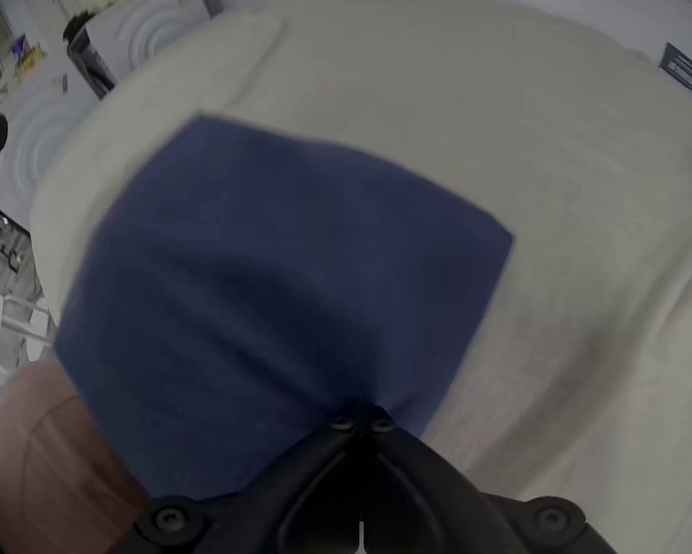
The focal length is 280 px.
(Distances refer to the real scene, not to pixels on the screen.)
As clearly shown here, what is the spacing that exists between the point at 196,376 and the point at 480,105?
242mm

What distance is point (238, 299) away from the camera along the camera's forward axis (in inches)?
4.61

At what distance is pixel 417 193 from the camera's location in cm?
12.5

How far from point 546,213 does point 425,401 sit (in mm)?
118

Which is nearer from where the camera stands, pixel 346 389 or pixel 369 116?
pixel 346 389

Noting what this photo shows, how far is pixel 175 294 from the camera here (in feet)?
0.401

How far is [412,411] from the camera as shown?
95mm

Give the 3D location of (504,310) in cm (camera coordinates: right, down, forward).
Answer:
(7.1, 1.5, 10.9)

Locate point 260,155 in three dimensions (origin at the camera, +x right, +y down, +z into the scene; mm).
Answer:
(-51, -71, 148)

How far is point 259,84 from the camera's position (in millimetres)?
211

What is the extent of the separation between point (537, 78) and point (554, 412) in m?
0.273

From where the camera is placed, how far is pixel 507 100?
159 mm

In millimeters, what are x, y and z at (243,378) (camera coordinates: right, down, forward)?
(-44, 42, 106)

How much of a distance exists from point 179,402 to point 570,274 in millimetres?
203

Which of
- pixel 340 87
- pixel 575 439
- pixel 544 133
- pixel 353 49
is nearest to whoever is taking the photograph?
pixel 575 439

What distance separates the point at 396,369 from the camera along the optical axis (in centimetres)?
9.9

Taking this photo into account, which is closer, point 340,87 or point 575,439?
point 575,439

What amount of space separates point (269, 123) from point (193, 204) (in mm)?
88

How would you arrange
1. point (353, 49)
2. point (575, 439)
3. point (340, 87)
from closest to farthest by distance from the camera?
point (575, 439), point (340, 87), point (353, 49)

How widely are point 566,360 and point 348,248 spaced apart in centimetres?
11.5

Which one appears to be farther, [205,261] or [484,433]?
[205,261]

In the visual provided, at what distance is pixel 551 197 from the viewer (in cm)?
12.5

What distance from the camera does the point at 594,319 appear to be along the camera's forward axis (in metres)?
0.099
